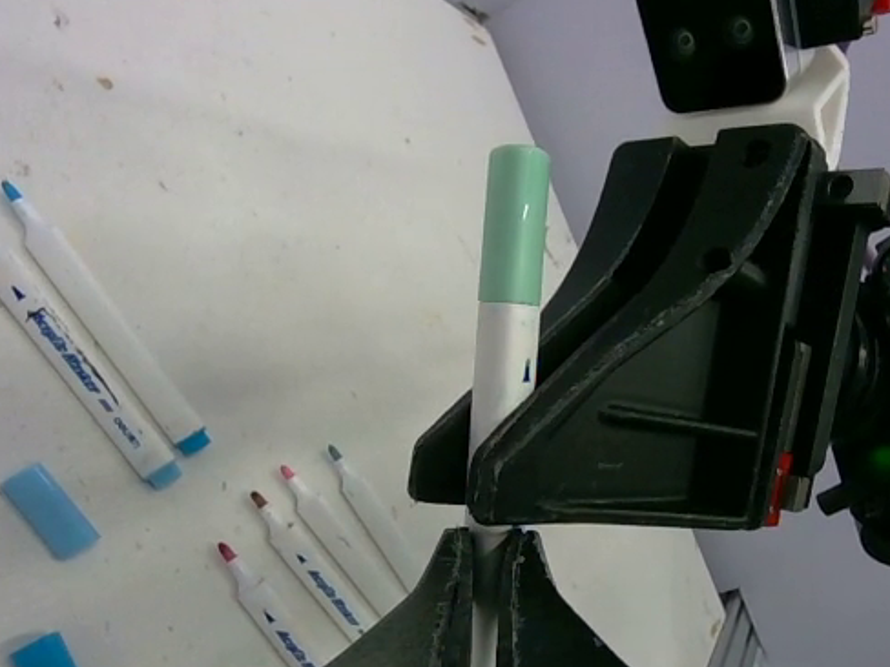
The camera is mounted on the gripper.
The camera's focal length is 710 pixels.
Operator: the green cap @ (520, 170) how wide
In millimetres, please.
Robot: 11mm.
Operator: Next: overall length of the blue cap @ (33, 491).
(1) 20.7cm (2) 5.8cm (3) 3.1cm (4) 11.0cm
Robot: 3
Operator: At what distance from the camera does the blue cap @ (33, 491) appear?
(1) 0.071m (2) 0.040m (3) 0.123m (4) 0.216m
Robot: 4
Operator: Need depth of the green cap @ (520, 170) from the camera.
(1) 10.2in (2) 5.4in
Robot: 2
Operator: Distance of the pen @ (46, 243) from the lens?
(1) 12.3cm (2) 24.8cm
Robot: 2
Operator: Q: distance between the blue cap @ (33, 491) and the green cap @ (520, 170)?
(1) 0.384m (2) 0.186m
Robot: 2
